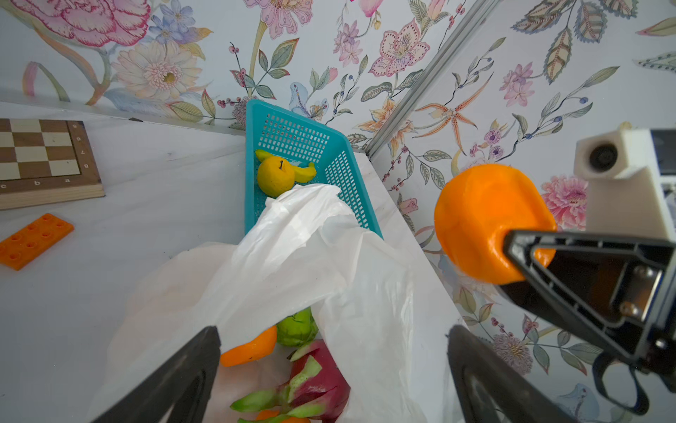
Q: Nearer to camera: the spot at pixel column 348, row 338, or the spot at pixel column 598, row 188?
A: The spot at pixel column 598, row 188
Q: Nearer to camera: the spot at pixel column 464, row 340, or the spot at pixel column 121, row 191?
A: The spot at pixel column 464, row 340
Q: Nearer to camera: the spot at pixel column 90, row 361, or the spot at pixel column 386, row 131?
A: The spot at pixel column 90, row 361
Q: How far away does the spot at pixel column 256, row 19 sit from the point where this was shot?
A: 0.466 m
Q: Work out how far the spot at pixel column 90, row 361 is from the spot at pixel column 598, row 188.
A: 0.504 m
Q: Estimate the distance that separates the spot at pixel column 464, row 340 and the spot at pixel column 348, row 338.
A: 0.202 m
